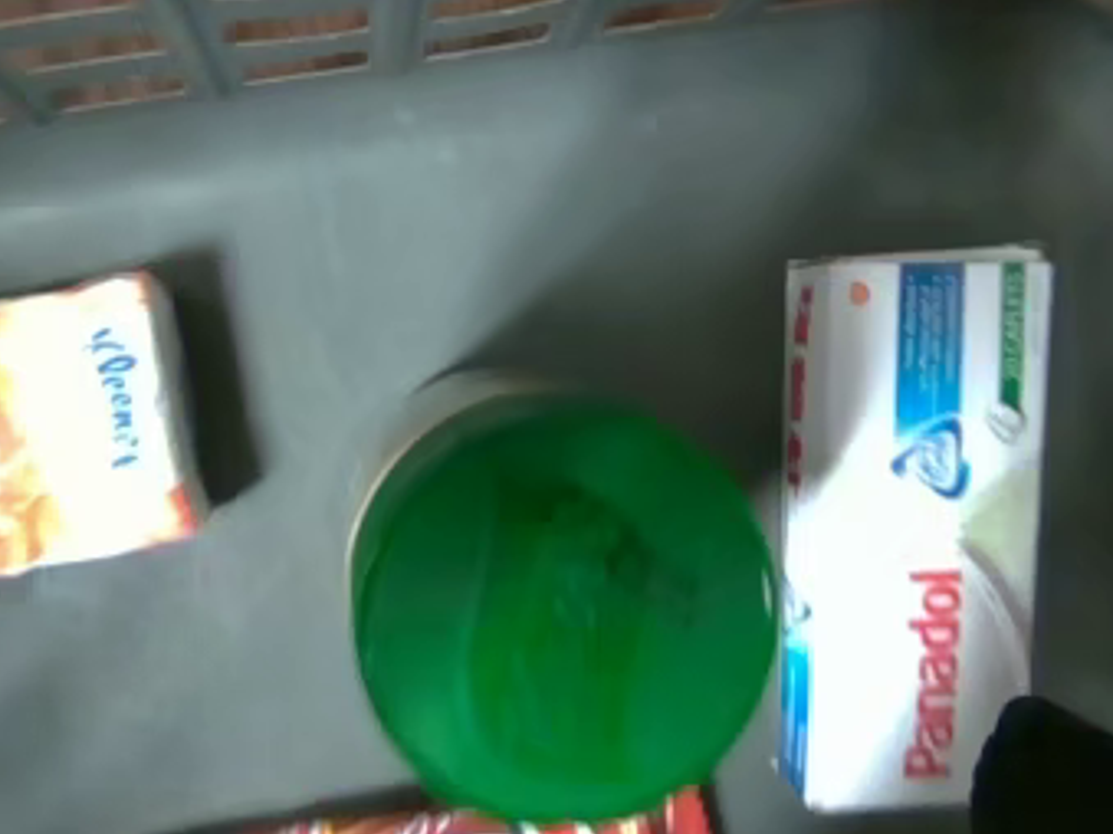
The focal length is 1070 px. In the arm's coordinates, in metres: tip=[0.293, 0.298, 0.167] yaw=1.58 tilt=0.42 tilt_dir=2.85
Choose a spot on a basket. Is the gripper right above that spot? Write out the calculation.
Basket: at (1098, 1)
Going straight down, the gripper lands at: (392, 578)
Gap right in the picture ≈ 0.165 m
Gap up in the picture ≈ 0.111 m
Picture right, in the arm's axes = (cos(yaw), sin(yaw)) = (cos(1.58), sin(1.58)) = (-0.009, 1.000)
Picture up, in the arm's axes = (-sin(yaw), cos(yaw)) = (-1.000, -0.009)
Move = gap right × picture right + gap up × picture up = 0.165 × (-0.009, 1.000) + 0.111 × (-1.000, -0.009) = (-0.112, 0.164) m
New position = tip + move = (0.293, 0.298) + (-0.112, 0.164) = (0.181, 0.462) m
Length of the move = √((-0.112)² + 0.164²) = 0.199 m
Lined up (within 0.02 m)? 0.199 ≥ 0.02, so no
